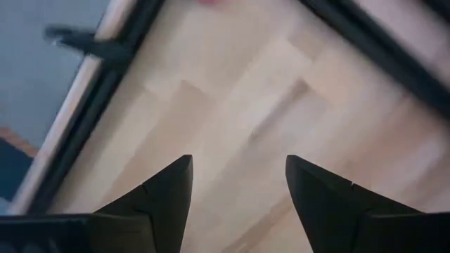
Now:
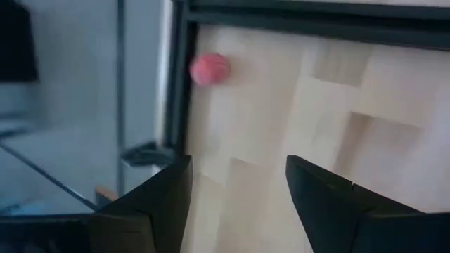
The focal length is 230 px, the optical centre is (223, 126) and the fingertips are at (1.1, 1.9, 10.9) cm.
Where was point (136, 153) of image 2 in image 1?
[68, 34]
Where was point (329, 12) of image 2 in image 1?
out of view
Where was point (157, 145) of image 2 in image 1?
[105, 37]
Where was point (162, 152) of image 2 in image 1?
[107, 46]
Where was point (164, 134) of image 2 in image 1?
[119, 27]
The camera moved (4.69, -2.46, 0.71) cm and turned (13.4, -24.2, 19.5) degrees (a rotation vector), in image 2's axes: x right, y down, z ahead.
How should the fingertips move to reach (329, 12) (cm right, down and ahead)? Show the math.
In image 1: out of view, so can't triangulate
Depth ~ 14.5 cm
Right of the camera ~ 6.8 cm
Down from the camera ~ -7.3 cm
From the fingertips = (right, down, depth) - fingertips = (6.8, -7.3, 14.5) - (1.1, 1.9, 10.9) = (5.7, -9.2, 3.6) cm
Between the fingers? no
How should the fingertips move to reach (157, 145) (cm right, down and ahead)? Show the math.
In image 1: (105, 37)
Lens distortion: small
Corrected for the turn = (105, 37) rotated by (-13.4, 24.2, -19.5) degrees = (202, 123)
Disparity in x = 202 - 157 = 45 px
Pixels from centre = 202 - 223 = -21 px
Depth = (focal length * move right - pixels from centre * move ahead) / disparity = (230 * 4.69 - (-21) * 0.71) / 45 = (1078.7 - (-14.91)) / 45 = 1093.61 / 45 = 24.3 cm
Right of the camera = (x - centre x) * depth / focal length = (157 - 223) * 24.3 / 230 = -7.0 cm
Down from the camera = (y - centre y) * depth / focal length = (145 - 126) * 24.3 / 230 = 2.0 cm
From the fingertips = (right, down, depth) - fingertips = (-7.0, 2.0, 24.3) - (1.1, 1.9, 10.9) = (-8.1, 0.1, 13.4) cm
Between the fingers? no
